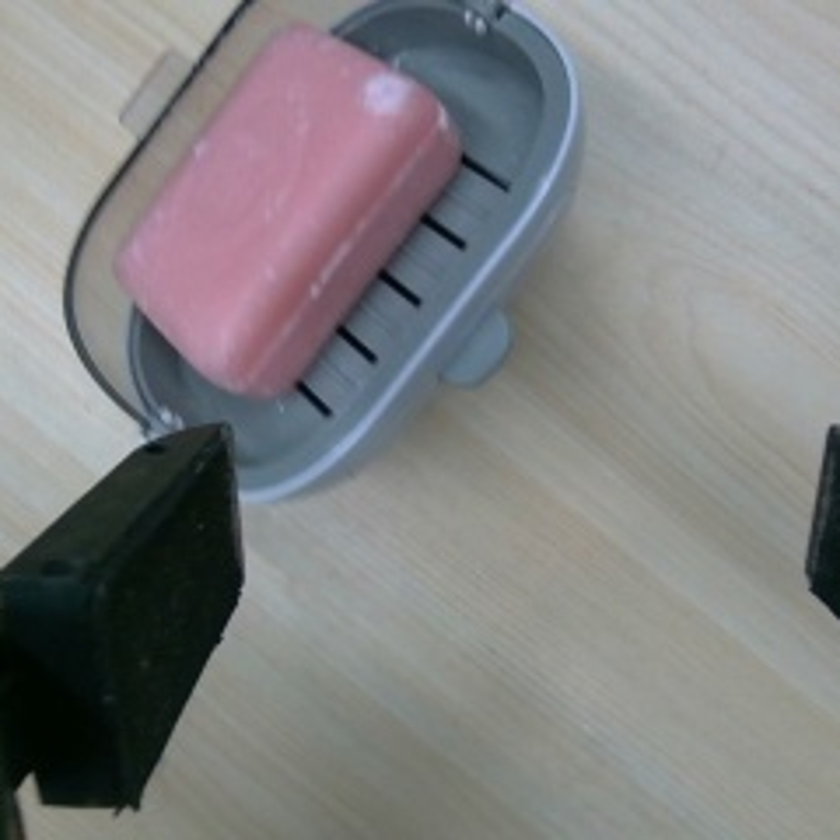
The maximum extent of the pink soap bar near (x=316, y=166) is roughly 7.4 centimetres.
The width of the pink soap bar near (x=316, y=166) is 4.7 centimetres.
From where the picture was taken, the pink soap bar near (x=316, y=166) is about 15.9 centimetres away.
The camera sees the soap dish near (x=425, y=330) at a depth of 17.7 centimetres.
